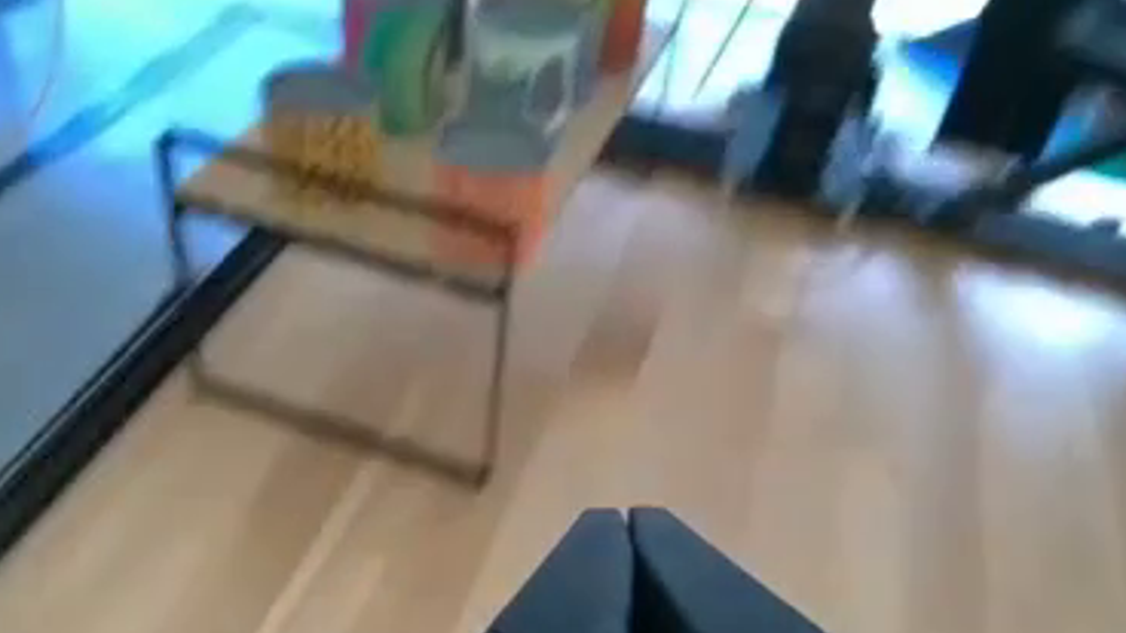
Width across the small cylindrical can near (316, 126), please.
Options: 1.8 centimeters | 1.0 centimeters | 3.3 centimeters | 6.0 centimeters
6.0 centimeters
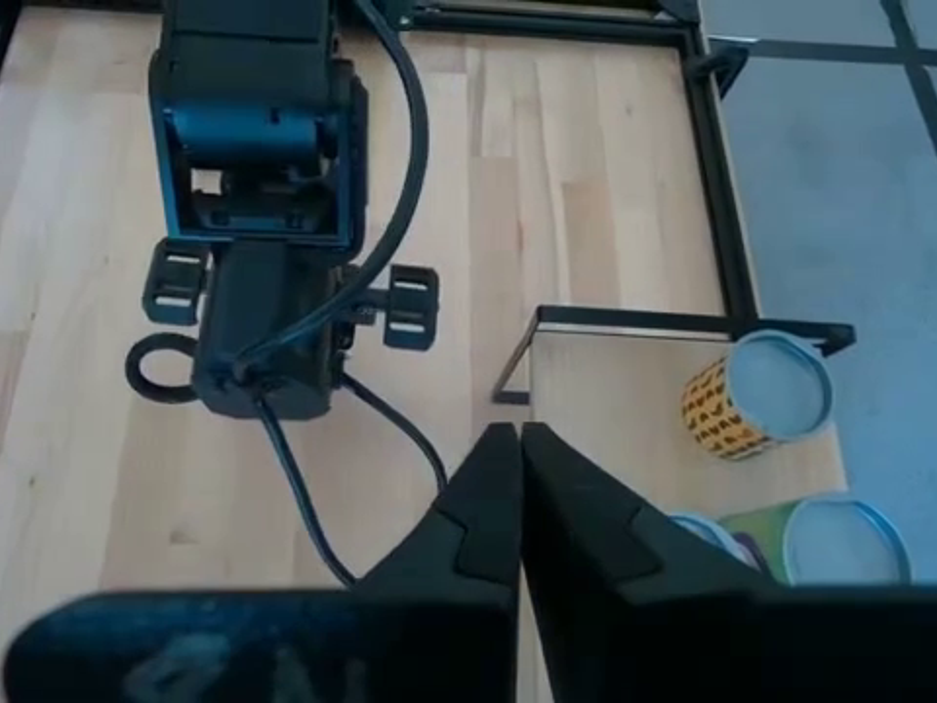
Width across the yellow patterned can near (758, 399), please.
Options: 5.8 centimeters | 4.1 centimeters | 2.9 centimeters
5.8 centimeters
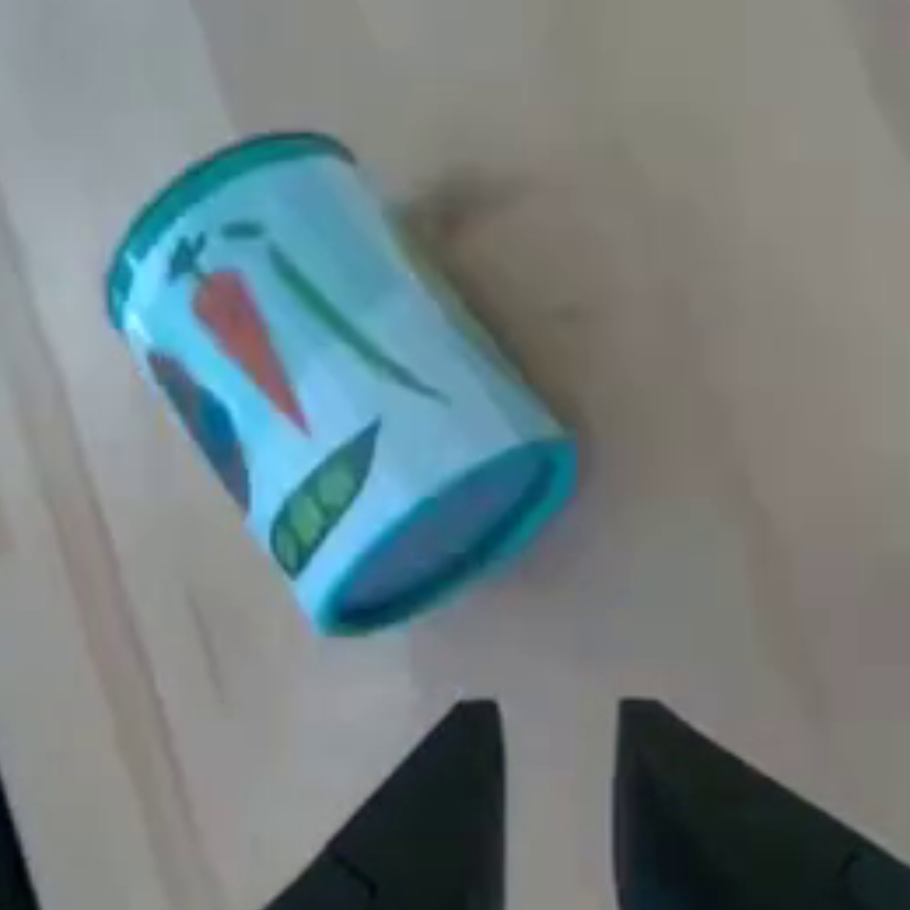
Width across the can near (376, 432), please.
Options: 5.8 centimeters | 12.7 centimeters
5.8 centimeters
